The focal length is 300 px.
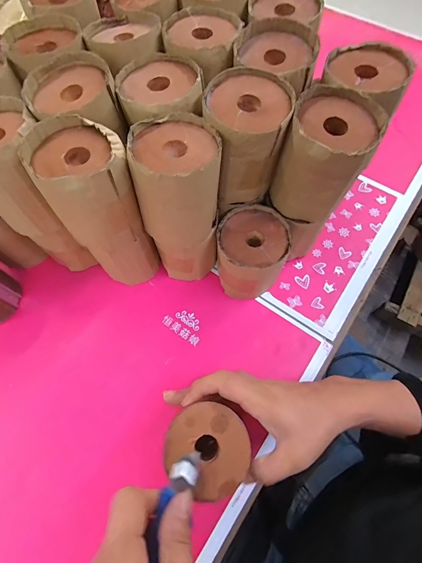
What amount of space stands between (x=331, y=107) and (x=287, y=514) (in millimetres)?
485

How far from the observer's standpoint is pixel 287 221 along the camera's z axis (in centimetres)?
36.0

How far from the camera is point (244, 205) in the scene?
0.365 metres

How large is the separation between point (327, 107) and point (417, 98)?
17.11 inches

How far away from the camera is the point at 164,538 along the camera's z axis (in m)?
0.209

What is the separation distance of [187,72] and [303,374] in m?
0.370

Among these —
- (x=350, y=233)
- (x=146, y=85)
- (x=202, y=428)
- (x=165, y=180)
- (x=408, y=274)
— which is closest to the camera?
(x=165, y=180)

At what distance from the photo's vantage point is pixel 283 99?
28.8 cm

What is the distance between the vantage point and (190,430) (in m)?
0.279

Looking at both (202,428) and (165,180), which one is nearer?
(165,180)

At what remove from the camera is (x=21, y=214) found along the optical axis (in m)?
0.325

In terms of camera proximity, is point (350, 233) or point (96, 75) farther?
point (350, 233)

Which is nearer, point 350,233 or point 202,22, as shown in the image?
point 202,22

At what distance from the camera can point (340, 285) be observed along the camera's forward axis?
438 millimetres

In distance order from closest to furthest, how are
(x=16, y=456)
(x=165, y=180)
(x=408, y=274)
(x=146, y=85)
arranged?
1. (x=165, y=180)
2. (x=146, y=85)
3. (x=16, y=456)
4. (x=408, y=274)

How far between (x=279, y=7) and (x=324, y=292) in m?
0.352

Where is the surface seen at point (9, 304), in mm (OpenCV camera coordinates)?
(-276, 32, 418)

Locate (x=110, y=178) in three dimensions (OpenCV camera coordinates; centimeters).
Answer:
(-8.5, -8.8, 25.9)

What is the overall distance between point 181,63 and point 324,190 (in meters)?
0.196

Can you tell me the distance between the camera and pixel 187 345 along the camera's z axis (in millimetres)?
410

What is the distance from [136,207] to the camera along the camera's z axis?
1.038ft

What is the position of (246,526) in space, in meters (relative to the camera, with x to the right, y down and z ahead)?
(0.047, 0.320, 0.398)

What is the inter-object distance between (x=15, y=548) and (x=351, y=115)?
0.562 m
